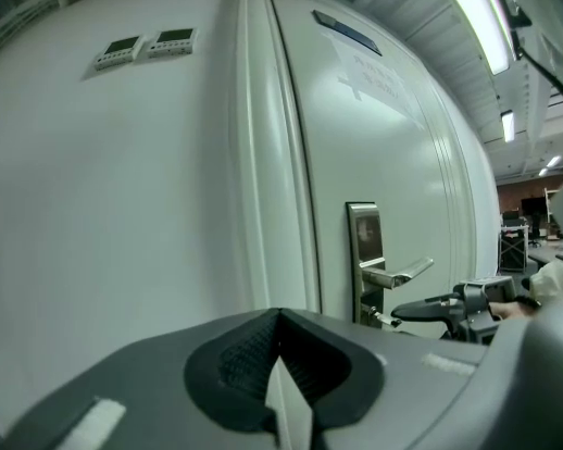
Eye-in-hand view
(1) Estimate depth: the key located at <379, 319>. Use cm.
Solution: 24.5 cm
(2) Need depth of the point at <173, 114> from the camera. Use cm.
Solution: 17.8 cm
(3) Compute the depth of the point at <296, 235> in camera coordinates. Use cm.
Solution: 21.5 cm
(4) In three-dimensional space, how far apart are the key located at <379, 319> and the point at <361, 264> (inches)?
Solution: 4.6 in
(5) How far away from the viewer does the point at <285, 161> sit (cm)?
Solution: 21.7 cm
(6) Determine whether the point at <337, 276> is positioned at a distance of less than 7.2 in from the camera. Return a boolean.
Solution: false
